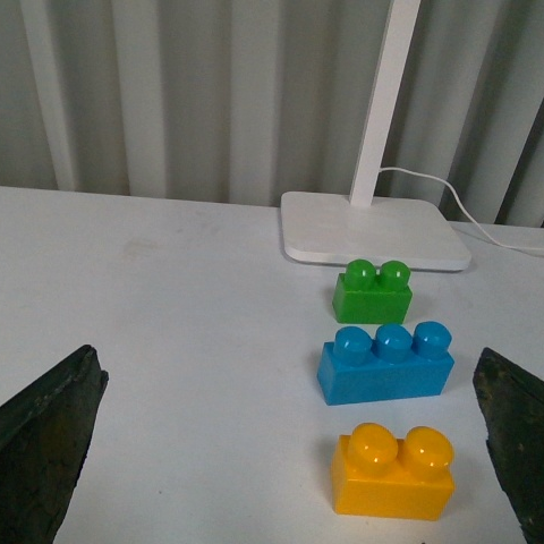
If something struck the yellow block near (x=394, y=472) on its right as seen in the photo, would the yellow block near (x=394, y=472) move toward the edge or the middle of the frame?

the middle

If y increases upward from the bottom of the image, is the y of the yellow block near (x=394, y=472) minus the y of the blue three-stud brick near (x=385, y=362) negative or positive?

negative

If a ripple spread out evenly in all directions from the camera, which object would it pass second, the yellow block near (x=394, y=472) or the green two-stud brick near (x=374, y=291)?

the green two-stud brick

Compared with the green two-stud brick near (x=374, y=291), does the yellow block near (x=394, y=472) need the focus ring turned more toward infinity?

no

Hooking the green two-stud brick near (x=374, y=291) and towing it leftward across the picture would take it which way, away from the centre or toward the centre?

toward the centre

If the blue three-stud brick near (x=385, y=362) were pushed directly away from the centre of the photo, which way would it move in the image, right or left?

right

